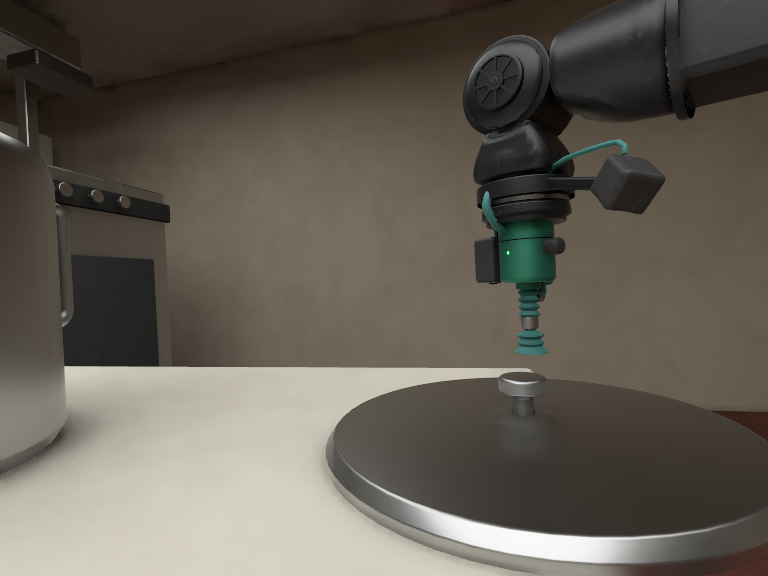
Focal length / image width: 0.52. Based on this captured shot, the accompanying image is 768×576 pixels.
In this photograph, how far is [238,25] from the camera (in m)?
3.38

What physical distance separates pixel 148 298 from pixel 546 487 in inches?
110.23

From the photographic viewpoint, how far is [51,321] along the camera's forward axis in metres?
0.44

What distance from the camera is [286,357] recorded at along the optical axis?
12.449ft

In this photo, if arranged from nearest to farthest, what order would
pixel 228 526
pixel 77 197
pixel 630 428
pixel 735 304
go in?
pixel 228 526 → pixel 630 428 → pixel 77 197 → pixel 735 304

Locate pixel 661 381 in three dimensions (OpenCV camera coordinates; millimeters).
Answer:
(2044, 689, 3034)

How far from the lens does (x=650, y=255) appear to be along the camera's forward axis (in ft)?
9.96

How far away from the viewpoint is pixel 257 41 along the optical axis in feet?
11.86

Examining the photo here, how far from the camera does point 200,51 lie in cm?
372.2

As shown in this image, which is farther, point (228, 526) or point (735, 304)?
point (735, 304)

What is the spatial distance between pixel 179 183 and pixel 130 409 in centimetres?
403.7

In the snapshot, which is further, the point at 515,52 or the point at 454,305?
the point at 454,305

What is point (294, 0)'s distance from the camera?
3.12 meters

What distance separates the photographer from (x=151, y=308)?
8.518ft

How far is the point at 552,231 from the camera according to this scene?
0.981ft

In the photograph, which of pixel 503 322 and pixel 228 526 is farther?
pixel 503 322

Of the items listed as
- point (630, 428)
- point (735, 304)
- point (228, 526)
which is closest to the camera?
point (228, 526)

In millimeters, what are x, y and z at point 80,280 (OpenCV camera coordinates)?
(-1588, -39, 2155)

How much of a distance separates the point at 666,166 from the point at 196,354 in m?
4.31

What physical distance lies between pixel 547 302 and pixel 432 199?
4.060ft

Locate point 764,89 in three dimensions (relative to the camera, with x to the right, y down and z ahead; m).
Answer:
(0.217, -0.113, 0.234)

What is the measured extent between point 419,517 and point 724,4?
1.054 feet

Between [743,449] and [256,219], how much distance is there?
153.52 inches
